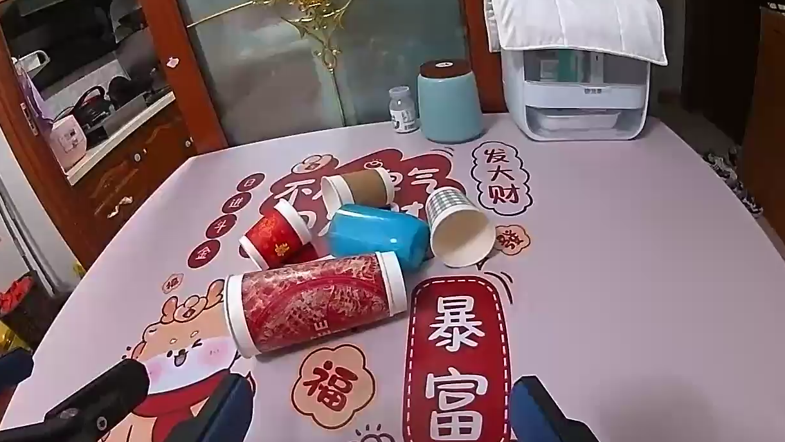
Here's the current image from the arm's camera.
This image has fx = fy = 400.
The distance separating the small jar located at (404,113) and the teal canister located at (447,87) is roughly 13.3 centimeters.
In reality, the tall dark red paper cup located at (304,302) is 7.2 centimeters wide.
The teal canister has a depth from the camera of 60.6 centimeters.
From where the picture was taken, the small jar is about 72.2 centimeters away.
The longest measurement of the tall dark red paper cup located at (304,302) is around 17.4 centimeters.
